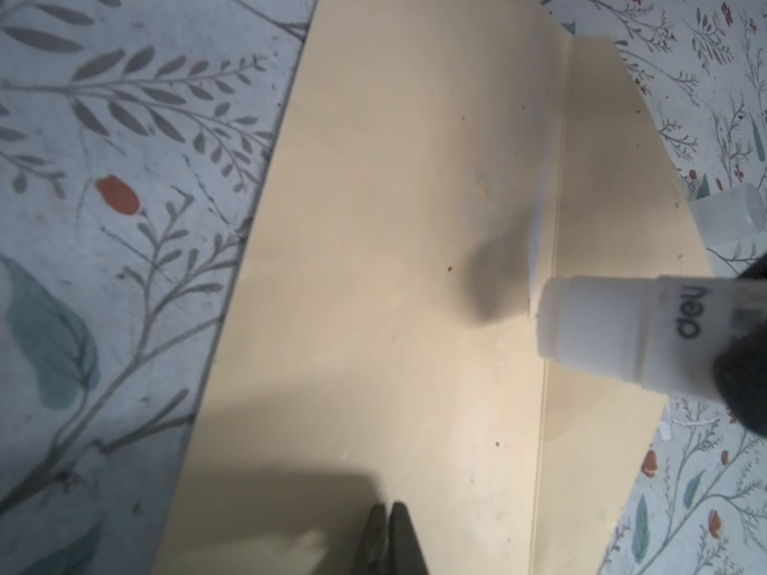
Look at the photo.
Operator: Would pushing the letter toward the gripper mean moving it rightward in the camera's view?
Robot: No
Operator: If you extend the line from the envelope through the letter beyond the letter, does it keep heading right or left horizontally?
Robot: Right
